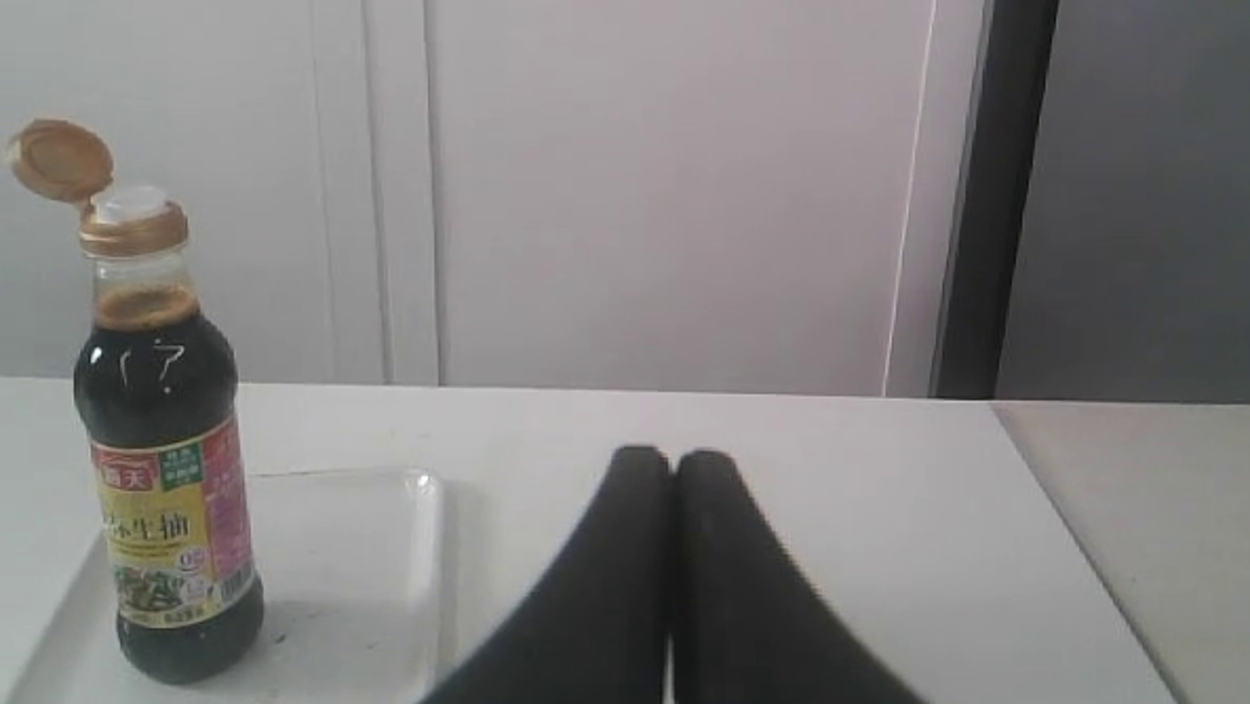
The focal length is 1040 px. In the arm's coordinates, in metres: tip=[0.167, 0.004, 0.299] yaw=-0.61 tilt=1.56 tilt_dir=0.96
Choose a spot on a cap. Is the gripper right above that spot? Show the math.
Cap: pixel (57, 159)
Going straight down, the gripper lands: below the image
Error right in the image ≈ -0.254 m
Error up in the image ≈ 0.328 m
Image right, in the arm's axes = (cos(yaw), sin(yaw)) = (cos(-0.61), sin(-0.61)) = (0.820, -0.573)
Image up, in the arm's axes = (-sin(yaw), cos(yaw)) = (0.573, 0.820)
Move = error right × image right + error up × image up = -0.254 × (0.820, -0.573) + 0.328 × (0.573, 0.820) = (-0.020, 0.415) m
Goal = tip + move = (0.167, 0.004) + (-0.020, 0.415) = (0.147, 0.419) m
Distance to move = √((-0.020)² + 0.415²) = 0.415 m
Lined up (within 0.02 m)? 0.415 ≥ 0.02, so no
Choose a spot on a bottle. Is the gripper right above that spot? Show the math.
Bottle: pixel (157, 378)
Going straight down, the gripper lands: below the image
Error right in the image ≈ -0.222 m
Error up in the image ≈ 0.309 m
Image right, in the arm's axes = (cos(yaw), sin(yaw)) = (cos(-0.61), sin(-0.61)) = (0.820, -0.573)
Image up, in the arm's axes = (-sin(yaw), cos(yaw)) = (0.573, 0.820)
Move = error right × image right + error up × image up = -0.222 × (0.820, -0.573) + 0.309 × (0.573, 0.820) = (-0.005, 0.381) m
Goal = tip + move = (0.167, 0.004) + (-0.005, 0.381) = (0.162, 0.385) m
Distance to move = √((-0.005)² + 0.381²) = 0.381 m
Lined up (within 0.02 m)? 0.381 ≥ 0.02, so no
